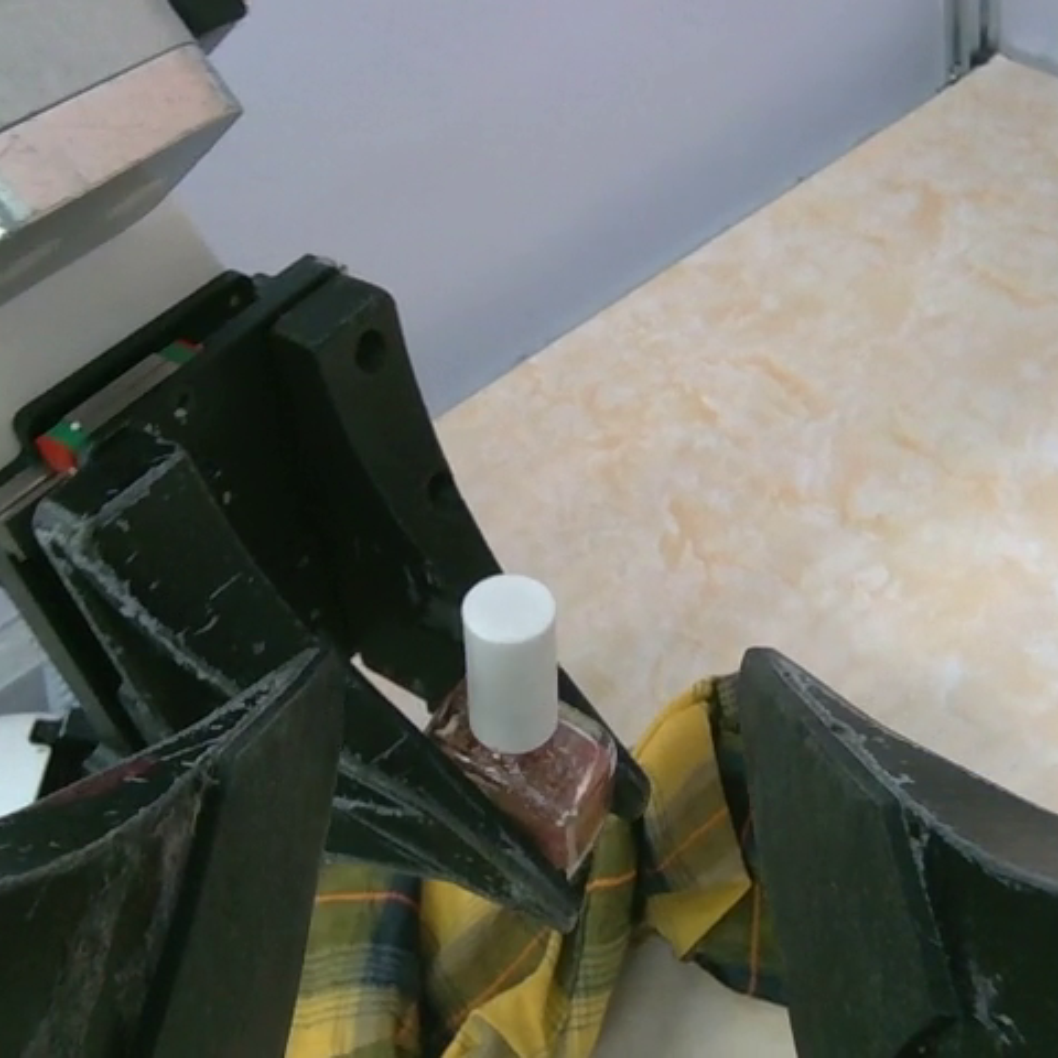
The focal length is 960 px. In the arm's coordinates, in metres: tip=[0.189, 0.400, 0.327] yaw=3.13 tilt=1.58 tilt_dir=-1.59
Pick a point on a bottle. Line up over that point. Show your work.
Bottle: pixel (523, 743)
Where the gripper would land: (608, 781)
Offset right in the picture ≈ -0.012 m
Offset up in the picture ≈ 0.001 m
Picture right, in the arm's axes = (cos(yaw), sin(yaw)) = (cos(3.13), sin(3.13)) = (-1.000, 0.012)
Picture up, in the arm's axes = (-sin(yaw), cos(yaw)) = (-0.012, -1.000)
Move = offset right · picture right + offset up · picture up = -0.012 · (-1.000, 0.012) + 0.001 · (-0.012, -1.000) = (0.012, -0.001) m
Goal = tip + move = (0.189, 0.400) + (0.012, -0.001) = (0.201, 0.399) m
Length of the move = √(0.012² + (-0.001)²) = 0.012 m
Lined up before the move (within 0.02 m)? 0.012 < 0.02, so yes
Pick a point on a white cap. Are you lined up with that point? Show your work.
White cap: pixel (510, 655)
Where the gripper would land: (608, 781)
Offset right in the picture ≈ -0.006 m
Offset up in the picture ≈ 0.004 m
Picture right, in the arm's axes = (cos(yaw), sin(yaw)) = (cos(3.13), sin(3.13)) = (-1.000, 0.012)
Picture up, in the arm's axes = (-sin(yaw), cos(yaw)) = (-0.012, -1.000)
Move = offset right · picture right + offset up · picture up = -0.006 · (-1.000, 0.012) + 0.004 · (-0.012, -1.000) = (0.006, -0.004) m
Goal = tip + move = (0.189, 0.400) + (0.006, -0.004) = (0.195, 0.396) m
Length of the move = √(0.006² + (-0.004)²) = 0.007 m
Lined up (within 0.02 m)? 0.007 < 0.02, so yes
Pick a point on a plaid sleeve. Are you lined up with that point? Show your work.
Plaid sleeve: pixel (439, 975)
Where the gripper would land: (608, 781)
Offset right in the picture ≈ -0.120 m
Offset up in the picture ≈ 0.031 m (as if seen from straight overhead; perspective puts the point's pixel below the landing spot)
Picture right, in the arm's axes = (cos(yaw), sin(yaw)) = (cos(3.13), sin(3.13)) = (-1.000, 0.012)
Picture up, in the arm's axes = (-sin(yaw), cos(yaw)) = (-0.012, -1.000)
Move = offset right · picture right + offset up · picture up = -0.120 · (-1.000, 0.012) + 0.031 · (-0.012, -1.000) = (0.120, -0.032) m
Goal = tip + move = (0.189, 0.400) + (0.120, -0.032) = (0.309, 0.368) m
Length of the move = √(0.120² + (-0.032)²) = 0.124 m
Lined up (within 0.02 m)? 0.124 ≥ 0.02, so no
